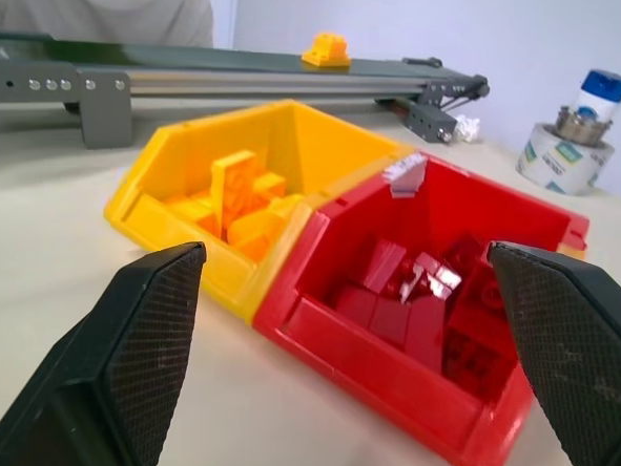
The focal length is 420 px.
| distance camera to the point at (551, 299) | 8 centimeters |
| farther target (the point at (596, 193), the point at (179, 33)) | The point at (179, 33) |
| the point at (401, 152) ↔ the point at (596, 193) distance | 39 centimeters |
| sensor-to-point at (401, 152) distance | 28 centimeters |
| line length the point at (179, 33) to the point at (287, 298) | 83 centimeters |
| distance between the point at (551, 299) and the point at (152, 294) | 7 centimeters |
